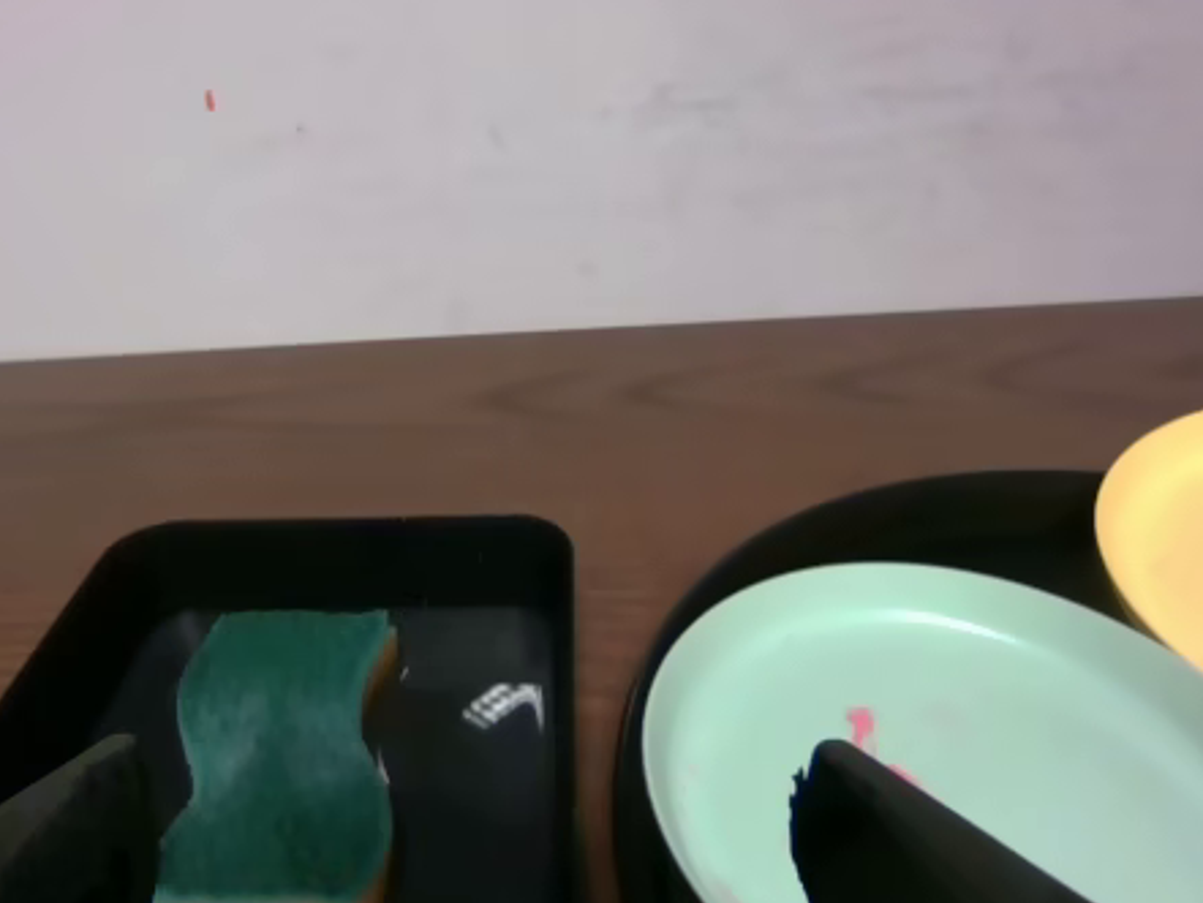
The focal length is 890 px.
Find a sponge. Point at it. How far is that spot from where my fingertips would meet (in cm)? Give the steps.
Where the fingertips would meet: at (467, 783), depth ≈ 9.5 cm
Sponge: at (281, 833), depth ≈ 24.8 cm
Ahead = object depth - fingertip depth = 24.8 - 9.5 = 15.3 cm
Right of the fingertips ≈ -5.4 cm
Down from the fingertips ≈ 6.9 cm
Distance = sqrt(ahead^2 + right^2 + down^2) = sqrt(15.3^2 + (-5.4)^2 + 6.9^2) = 17.6 cm
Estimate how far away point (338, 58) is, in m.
0.528
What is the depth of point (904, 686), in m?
0.304
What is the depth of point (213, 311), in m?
0.616
